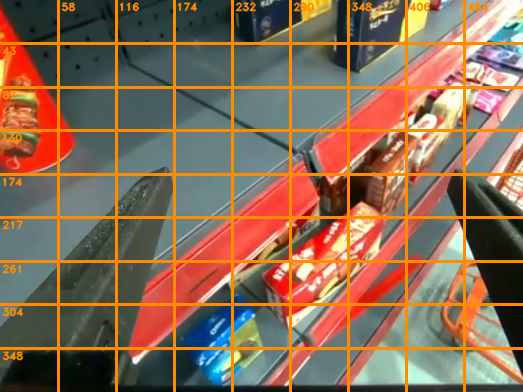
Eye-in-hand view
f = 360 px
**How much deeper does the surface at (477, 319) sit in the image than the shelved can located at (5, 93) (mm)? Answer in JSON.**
{"estimate_mm": 690}

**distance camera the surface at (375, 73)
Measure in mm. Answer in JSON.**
{"estimate_mm": 388}

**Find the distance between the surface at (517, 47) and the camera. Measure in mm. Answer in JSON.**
{"estimate_mm": 1082}

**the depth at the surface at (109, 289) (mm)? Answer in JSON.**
{"estimate_mm": 82}

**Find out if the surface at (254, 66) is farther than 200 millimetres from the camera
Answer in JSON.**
{"estimate": true}

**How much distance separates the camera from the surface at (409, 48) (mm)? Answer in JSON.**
{"estimate_mm": 422}

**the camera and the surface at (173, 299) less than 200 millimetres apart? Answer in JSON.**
{"estimate": false}

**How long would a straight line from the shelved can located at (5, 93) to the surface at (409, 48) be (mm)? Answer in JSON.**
{"estimate_mm": 402}

